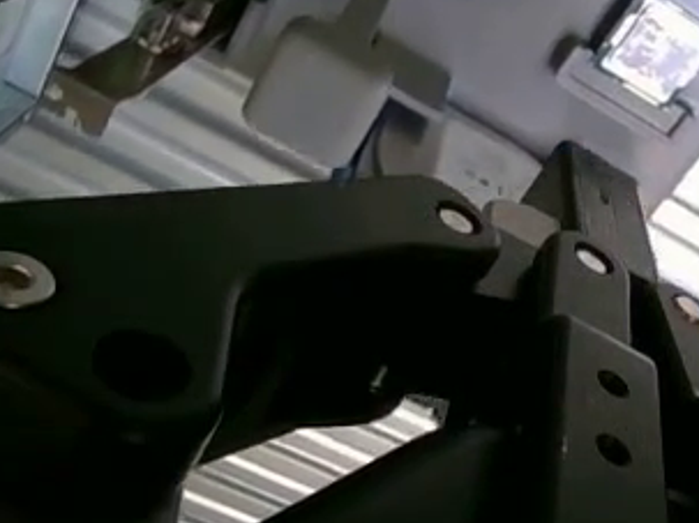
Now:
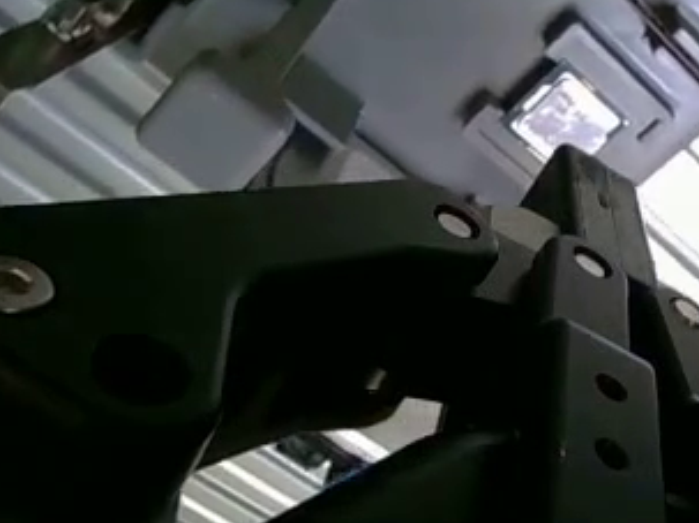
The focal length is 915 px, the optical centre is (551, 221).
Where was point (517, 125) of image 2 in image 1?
[609, 62]
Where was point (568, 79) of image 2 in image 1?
[653, 4]
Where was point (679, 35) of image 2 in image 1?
out of view
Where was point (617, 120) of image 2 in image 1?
out of view
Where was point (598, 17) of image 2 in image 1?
out of view
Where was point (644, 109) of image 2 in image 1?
out of view
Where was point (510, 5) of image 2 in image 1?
out of view
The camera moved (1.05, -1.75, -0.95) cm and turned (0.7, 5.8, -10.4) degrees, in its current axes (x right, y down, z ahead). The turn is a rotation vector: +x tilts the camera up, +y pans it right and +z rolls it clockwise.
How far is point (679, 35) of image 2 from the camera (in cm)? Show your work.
Same point in image 1: out of view, so can't triangulate
Depth ≈ 35.1 cm
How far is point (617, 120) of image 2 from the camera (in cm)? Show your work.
Same point in image 1: out of view, so can't triangulate
Depth ≈ 36.2 cm
